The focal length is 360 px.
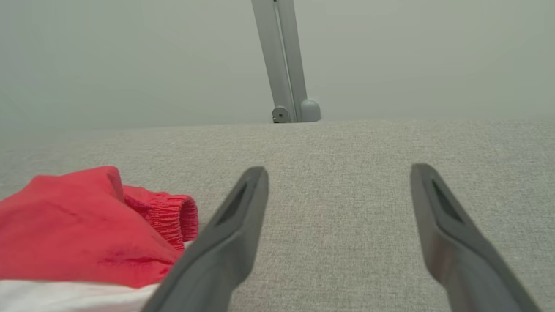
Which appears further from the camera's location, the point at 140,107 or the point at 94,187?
the point at 140,107

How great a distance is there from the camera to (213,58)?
721 millimetres

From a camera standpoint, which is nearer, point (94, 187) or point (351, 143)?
point (94, 187)

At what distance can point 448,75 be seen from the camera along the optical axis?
634 millimetres

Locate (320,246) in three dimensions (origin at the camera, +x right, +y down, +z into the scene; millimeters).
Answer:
(31, 63, 253)

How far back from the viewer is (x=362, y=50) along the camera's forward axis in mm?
651

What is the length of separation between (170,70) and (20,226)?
0.595 m

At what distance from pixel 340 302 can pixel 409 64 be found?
1.771ft

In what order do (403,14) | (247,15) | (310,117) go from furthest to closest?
(310,117) → (247,15) → (403,14)

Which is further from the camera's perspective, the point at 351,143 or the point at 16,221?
the point at 351,143

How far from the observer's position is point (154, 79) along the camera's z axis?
2.555ft

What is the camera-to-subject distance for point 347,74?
2.251 ft

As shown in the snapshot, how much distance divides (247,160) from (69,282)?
0.204 meters

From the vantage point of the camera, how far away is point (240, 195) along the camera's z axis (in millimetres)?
101

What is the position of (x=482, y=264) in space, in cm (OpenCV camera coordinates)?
(4.2, 2.2, 6.9)

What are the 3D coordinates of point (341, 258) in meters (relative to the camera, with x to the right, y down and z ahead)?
(0.044, 0.069, 0.241)

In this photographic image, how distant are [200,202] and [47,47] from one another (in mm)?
680

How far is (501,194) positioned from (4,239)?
32.2 centimetres

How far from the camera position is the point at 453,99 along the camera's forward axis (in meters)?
0.657

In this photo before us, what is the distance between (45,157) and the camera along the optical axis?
450mm

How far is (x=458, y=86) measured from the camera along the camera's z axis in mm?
640

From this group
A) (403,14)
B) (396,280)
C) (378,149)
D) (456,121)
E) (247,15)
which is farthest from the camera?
(247,15)

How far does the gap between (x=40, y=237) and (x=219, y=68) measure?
57.1 cm
